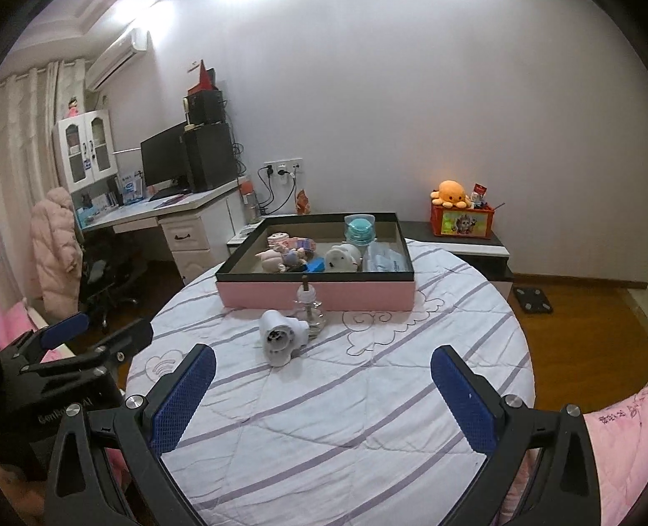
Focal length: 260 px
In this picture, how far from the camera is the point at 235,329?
Roughly 32.7 centimeters
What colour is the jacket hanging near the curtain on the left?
The jacket is a pale pink or beige colour.
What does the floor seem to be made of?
The floor seems to be made of wood.
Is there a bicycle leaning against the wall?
No, there is no bicycle against the wall.
